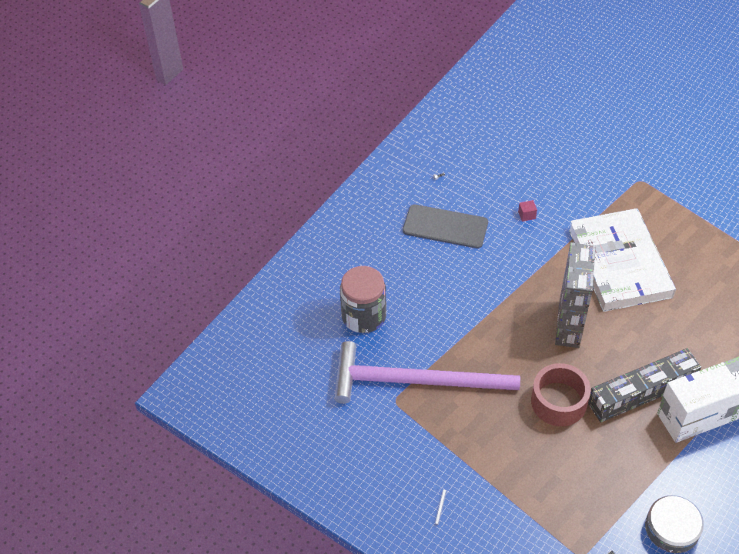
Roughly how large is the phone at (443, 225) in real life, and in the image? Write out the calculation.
Actual span ≈ 15.2 cm
Edges: (406, 218), (485, 233)
Span in pixels = √((485 - 406)² + (233 - 218)²) = 80 px
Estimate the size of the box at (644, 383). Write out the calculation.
Actual span ≈ 19.6 cm
Edges: (590, 407), (697, 362)
Span in pixels = √((697 - 590)² + (407 - 362)²) = 116 px
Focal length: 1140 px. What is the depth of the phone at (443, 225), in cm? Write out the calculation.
Depth = focal length · actual span / span in pixels = 1140 · 15.2 / 80 = 216.6 cm
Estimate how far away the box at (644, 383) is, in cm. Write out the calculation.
Depth = focal length · actual span / span in pixels = 1140 · 19.6 / 116 = 192.6 cm
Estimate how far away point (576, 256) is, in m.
1.905
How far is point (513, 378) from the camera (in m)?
1.936
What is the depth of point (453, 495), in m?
1.836
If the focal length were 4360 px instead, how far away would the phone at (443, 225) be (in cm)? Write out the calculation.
Depth = focal length · actual span / span in pixels = 4360 · 15.2 / 80 = 828.4 cm
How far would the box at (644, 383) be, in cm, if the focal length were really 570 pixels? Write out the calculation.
Depth = focal length · actual span / span in pixels = 570 · 19.6 / 116 = 96.3 cm
